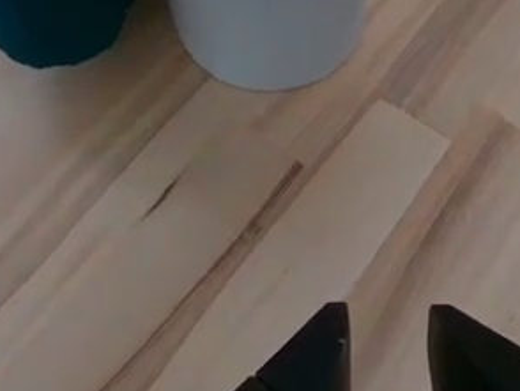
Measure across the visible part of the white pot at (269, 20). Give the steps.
Actual size ≈ 8.3 cm
Edges: (170, 1), (365, 1)
Size in the image = 365 - 170 = 195 px
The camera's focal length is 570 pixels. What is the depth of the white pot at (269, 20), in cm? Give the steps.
Distance = focal length * actual size / size in the image = 570 * 8.3 / 195 = 24.3 cm
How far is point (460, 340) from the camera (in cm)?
8.6
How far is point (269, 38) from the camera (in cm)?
23.6
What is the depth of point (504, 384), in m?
0.071
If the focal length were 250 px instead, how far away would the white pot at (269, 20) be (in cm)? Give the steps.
Distance = focal length * actual size / size in the image = 250 * 8.3 / 195 = 10.6 cm
